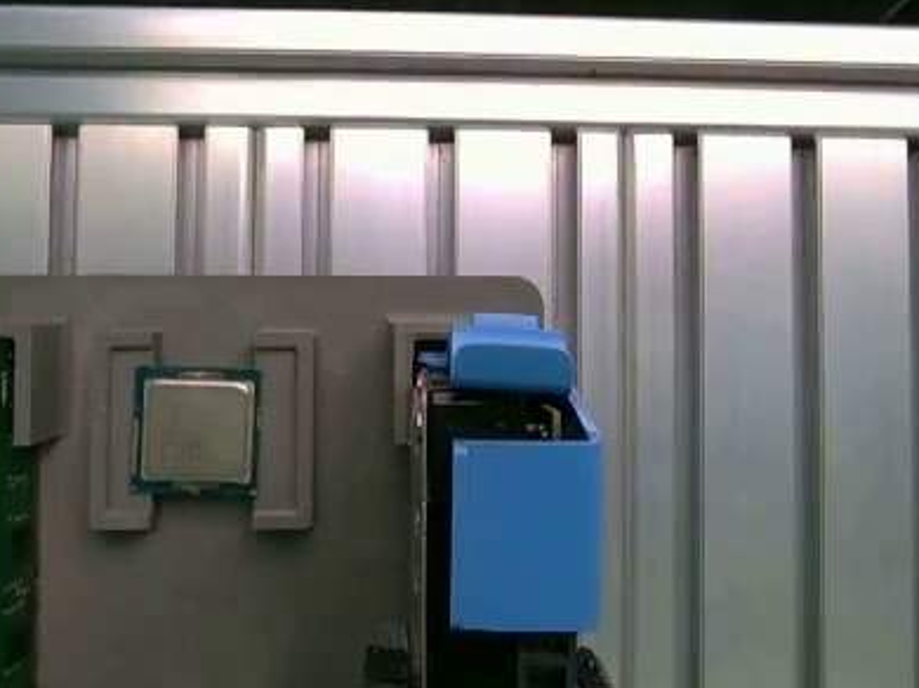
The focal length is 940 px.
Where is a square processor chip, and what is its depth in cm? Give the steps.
Pixel: (194, 430)
Opposite edges: (197, 368), (197, 493)
Apparent span = 493 - 368 = 125 px
Real span: about 3.6 cm
Distance from the camera = focal length * real span / apparent span = 940 * 3.6 / 125 = 27.1 cm
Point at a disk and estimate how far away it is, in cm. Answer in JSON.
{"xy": [519, 524], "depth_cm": 12.7}
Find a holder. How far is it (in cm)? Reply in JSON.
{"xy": [312, 656], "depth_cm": 28.3}
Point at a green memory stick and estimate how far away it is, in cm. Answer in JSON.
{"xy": [10, 585], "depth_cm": 26.4}
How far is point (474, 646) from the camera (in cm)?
13.1
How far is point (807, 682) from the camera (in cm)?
29.8
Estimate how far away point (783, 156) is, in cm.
30.4
